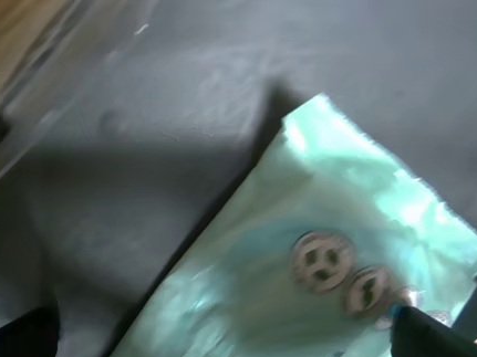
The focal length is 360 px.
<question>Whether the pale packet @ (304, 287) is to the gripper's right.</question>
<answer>yes</answer>
